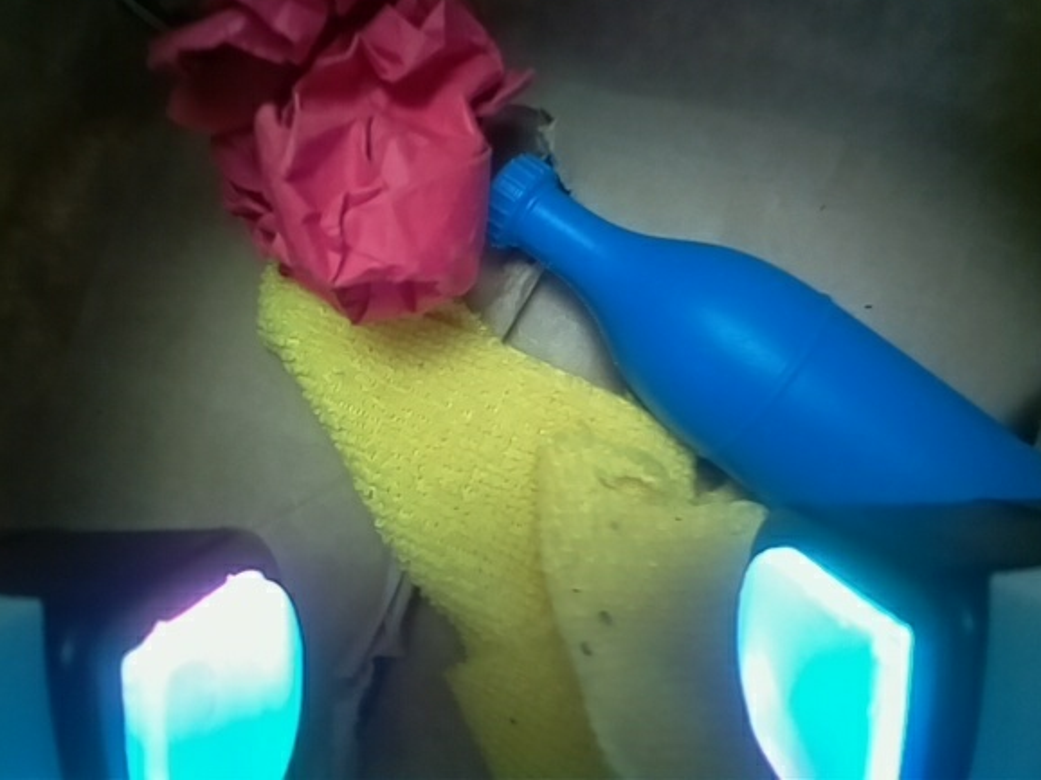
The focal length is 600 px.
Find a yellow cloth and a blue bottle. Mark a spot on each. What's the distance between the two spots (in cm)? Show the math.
Yellow cloth: pixel (436, 415), depth ≈ 10.1 cm
Blue bottle: pixel (741, 357), depth ≈ 8.4 cm
Difference across the image ≈ 4.6 cm
Depth difference = 10.1 − 8.4 = 1.7 cm
Straight-line distance = √(difference across the image² + depth difference²) = √(4.6² + 1.7²) = 4.9 cm
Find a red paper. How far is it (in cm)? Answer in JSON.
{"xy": [337, 78], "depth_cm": 8.7}
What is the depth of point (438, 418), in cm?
10.1
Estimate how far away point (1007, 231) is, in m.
0.11
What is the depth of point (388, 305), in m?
0.09
